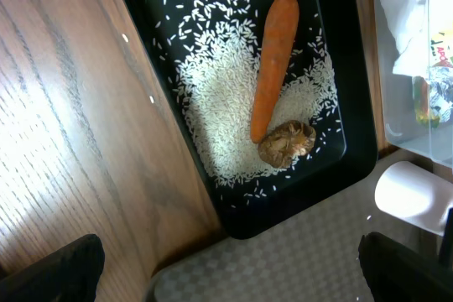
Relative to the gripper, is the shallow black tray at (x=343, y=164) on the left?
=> No.
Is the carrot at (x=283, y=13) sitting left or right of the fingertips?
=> Right.
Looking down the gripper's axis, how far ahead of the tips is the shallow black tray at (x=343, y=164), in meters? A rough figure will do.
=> 0.22m.
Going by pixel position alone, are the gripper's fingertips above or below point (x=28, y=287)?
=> Above.
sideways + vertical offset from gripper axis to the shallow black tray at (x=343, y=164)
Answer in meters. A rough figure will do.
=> 0.13m to the right, 0.09m down.
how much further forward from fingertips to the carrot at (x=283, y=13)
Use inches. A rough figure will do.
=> 8in.
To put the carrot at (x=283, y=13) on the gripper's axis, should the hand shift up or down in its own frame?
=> Up.
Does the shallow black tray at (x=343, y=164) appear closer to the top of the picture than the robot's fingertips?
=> Yes.
